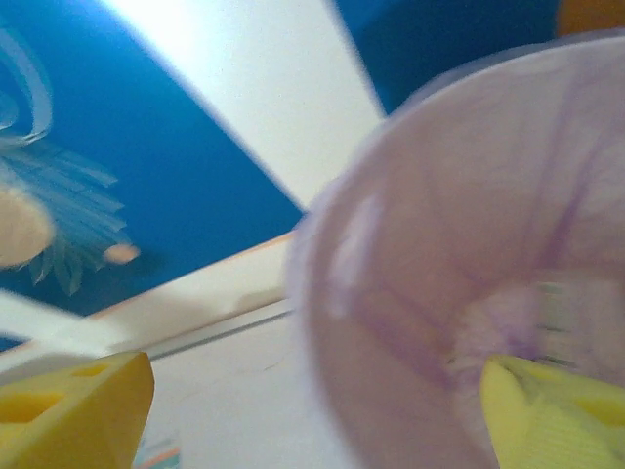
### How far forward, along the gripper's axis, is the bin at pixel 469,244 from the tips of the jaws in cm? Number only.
24.3

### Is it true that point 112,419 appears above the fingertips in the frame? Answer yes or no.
no

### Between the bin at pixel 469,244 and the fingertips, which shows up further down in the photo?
the fingertips

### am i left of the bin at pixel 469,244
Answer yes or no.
yes

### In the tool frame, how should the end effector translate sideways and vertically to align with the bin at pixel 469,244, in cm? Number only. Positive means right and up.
[14.2, -9.5]

